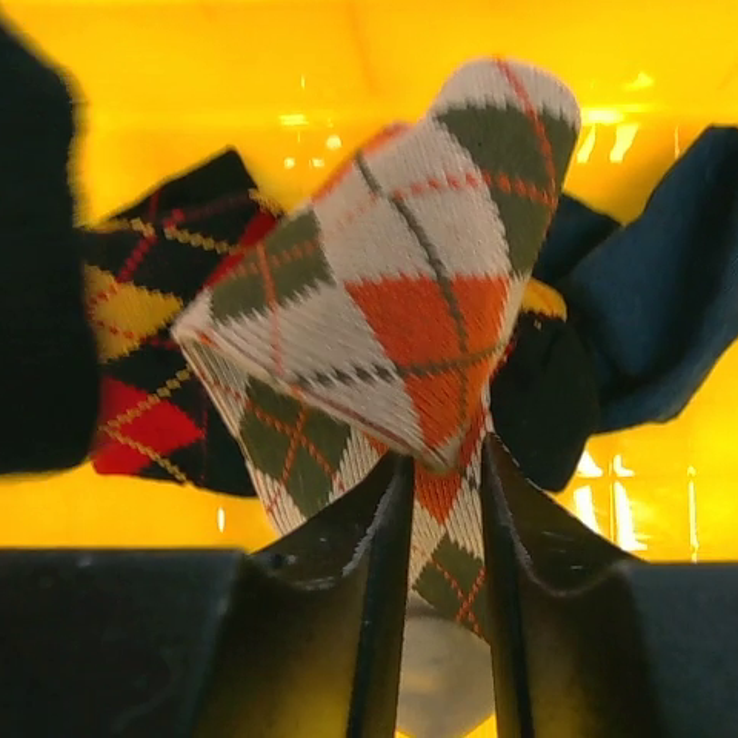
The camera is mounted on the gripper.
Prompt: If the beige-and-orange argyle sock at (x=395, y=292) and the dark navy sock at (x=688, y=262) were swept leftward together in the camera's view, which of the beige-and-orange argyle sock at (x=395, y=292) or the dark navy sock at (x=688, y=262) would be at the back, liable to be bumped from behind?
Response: the dark navy sock

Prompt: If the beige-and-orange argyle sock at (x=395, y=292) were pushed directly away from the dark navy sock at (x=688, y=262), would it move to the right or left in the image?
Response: left

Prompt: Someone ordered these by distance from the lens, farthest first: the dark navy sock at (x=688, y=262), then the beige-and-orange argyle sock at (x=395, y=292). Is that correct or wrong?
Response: correct

